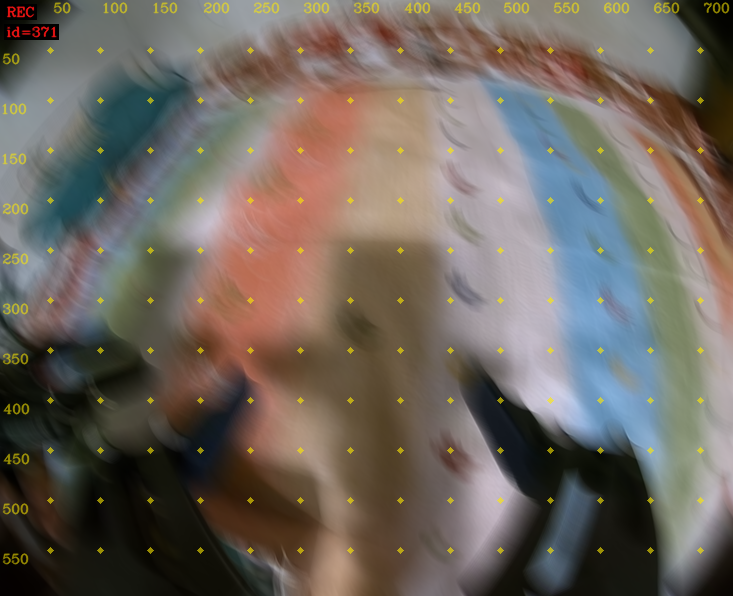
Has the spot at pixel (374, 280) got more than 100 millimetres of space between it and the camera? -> Yes
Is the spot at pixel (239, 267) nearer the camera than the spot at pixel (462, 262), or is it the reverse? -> Closer: the spot at pixel (462, 262)
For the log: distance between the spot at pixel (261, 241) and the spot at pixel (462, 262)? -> I get 176 millimetres.
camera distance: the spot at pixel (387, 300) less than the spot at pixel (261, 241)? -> Yes
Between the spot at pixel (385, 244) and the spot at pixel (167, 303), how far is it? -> About 218 millimetres apart.
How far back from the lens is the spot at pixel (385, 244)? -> Around 223 millimetres.
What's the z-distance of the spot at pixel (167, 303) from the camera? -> 230 millimetres, roughly.
